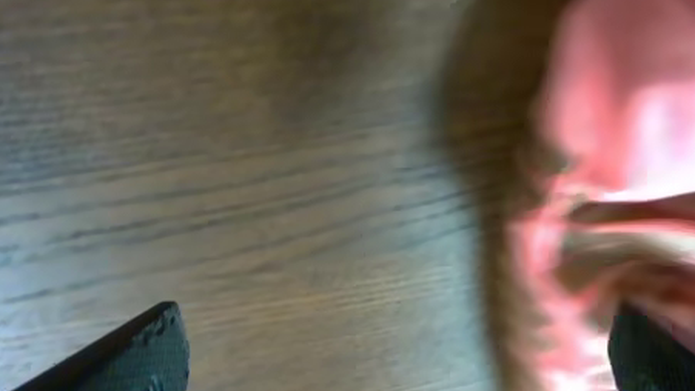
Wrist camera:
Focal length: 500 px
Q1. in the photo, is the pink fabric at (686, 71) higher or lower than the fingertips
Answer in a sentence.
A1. The pink fabric at (686, 71) is higher in the photo.

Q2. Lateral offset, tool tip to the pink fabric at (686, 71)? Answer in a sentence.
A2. With respect to the gripper tips, the lateral displacement of the pink fabric at (686, 71) is 2.6 inches right.

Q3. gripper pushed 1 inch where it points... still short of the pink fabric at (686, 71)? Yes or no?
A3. Yes.

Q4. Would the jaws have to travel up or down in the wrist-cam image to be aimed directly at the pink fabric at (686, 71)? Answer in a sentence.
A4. In image space, the end effector points at the pink fabric at (686, 71) after moving up.

